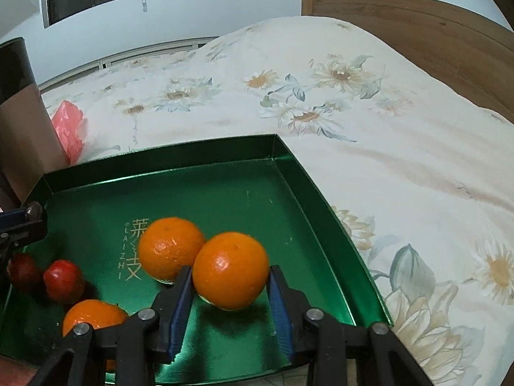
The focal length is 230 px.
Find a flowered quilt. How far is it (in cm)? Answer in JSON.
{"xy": [422, 174], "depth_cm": 20.3}
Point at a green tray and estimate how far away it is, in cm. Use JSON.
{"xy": [249, 186], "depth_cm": 22.2}
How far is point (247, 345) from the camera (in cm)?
11.8
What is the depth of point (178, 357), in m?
0.11
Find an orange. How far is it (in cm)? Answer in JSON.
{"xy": [231, 267], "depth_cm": 10.0}
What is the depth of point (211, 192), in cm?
21.7
